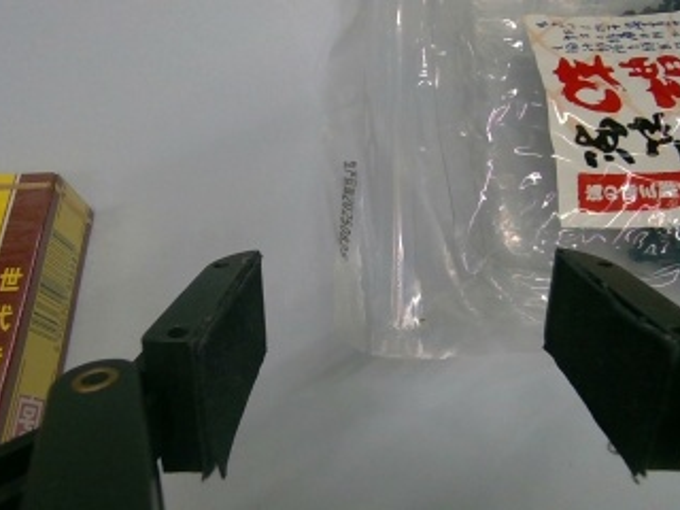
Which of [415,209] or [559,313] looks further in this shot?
[415,209]

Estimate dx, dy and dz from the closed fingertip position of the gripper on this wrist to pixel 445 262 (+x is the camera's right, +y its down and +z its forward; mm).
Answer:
(22, -5, 46)

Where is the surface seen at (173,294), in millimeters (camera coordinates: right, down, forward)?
(-55, 13, 154)

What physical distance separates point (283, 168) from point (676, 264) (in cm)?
14.1

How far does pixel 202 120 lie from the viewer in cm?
18.4

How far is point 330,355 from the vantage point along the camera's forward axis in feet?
0.477

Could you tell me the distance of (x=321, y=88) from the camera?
0.629 ft

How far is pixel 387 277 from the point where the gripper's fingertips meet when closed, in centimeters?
4.4

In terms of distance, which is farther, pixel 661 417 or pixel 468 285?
pixel 468 285

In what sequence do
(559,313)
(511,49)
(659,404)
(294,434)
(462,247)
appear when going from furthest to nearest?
(511,49) → (462,247) → (294,434) → (559,313) → (659,404)

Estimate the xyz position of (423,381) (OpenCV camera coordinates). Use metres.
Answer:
(0.026, 0.039, 0.142)

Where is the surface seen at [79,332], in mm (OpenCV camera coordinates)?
(-82, 25, 148)

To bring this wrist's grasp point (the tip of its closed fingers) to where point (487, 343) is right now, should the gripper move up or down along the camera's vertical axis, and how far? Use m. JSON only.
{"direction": "down", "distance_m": 0.021}

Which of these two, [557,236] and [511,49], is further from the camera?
[511,49]

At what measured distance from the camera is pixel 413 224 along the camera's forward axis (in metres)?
0.165

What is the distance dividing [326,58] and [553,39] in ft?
0.324

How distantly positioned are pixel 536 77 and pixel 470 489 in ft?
0.540

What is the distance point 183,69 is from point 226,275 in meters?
0.143

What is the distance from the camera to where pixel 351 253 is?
0.160 m

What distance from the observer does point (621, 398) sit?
7.5 centimetres

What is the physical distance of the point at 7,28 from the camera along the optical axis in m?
0.205

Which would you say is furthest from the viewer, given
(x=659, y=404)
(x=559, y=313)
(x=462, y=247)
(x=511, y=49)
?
(x=511, y=49)

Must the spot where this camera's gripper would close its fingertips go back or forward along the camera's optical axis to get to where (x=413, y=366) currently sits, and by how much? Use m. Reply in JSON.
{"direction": "forward", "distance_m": 0.031}

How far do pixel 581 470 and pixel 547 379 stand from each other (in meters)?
0.027

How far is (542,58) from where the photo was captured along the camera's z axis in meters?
0.188

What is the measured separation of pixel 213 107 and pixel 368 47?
2.85 inches

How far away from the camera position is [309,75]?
0.195m
